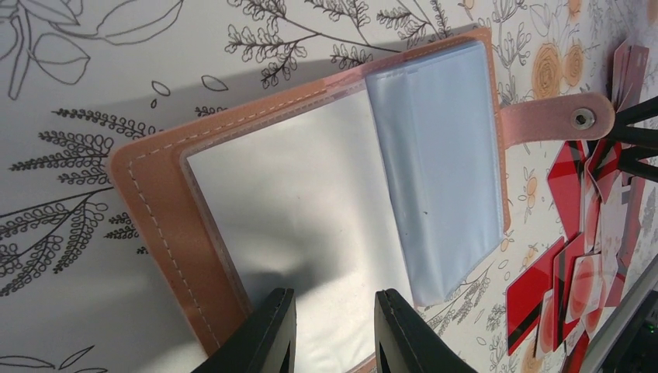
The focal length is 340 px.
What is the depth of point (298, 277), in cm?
10.5
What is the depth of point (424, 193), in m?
0.126
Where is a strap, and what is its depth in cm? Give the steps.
Pixel: (547, 120)
Edges: (556, 98), (560, 139)
Size in pixels = sqrt((560 - 556)^2 + (139 - 98)^2) = 41 px
Actual size ≈ 2.0 cm
Distance = focal length * actual size / size in pixels = 340 * 2.0 / 41 = 16.6 cm
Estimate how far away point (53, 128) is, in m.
0.070
